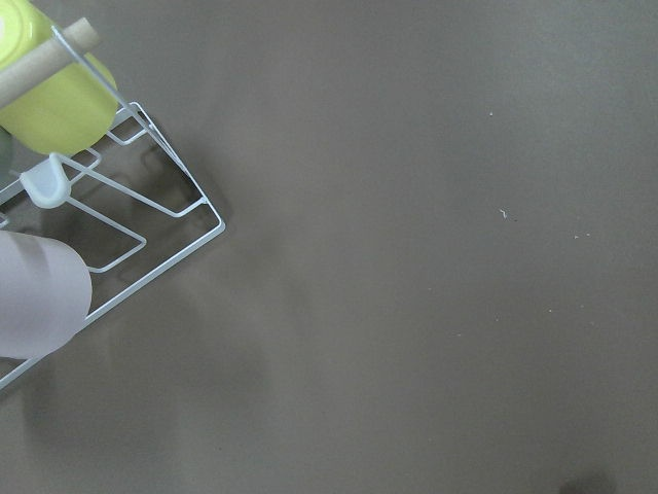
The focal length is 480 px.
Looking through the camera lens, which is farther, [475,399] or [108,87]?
[475,399]

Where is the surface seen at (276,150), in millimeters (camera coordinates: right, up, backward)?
(-45, 83, -401)

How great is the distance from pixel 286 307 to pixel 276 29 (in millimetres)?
244

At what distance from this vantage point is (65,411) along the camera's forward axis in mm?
364

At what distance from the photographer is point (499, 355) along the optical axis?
367 mm

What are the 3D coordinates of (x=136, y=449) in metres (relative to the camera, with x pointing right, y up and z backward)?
(-0.145, -0.149, -0.358)

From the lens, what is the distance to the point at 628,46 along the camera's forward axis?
41.5cm

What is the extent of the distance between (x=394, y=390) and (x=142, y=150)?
0.927 feet

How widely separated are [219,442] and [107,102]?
252 mm

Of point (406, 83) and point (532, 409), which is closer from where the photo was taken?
point (532, 409)

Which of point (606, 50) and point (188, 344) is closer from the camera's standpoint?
point (188, 344)

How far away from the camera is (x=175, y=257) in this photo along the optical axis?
375mm

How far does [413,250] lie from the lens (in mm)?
383

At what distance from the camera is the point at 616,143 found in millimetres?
398

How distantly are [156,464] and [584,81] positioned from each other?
0.464 metres

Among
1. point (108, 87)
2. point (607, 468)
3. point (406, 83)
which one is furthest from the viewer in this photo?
point (406, 83)

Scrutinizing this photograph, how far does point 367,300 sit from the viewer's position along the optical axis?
0.376 m

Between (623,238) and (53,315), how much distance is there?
41.0 cm

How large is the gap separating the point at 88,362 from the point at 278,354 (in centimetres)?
14.7

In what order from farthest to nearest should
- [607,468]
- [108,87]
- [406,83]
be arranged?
[406,83] > [607,468] > [108,87]

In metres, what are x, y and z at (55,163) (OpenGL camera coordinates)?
(-0.135, 0.043, -0.234)

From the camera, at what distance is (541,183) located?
1.287 feet

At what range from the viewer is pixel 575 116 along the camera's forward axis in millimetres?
403
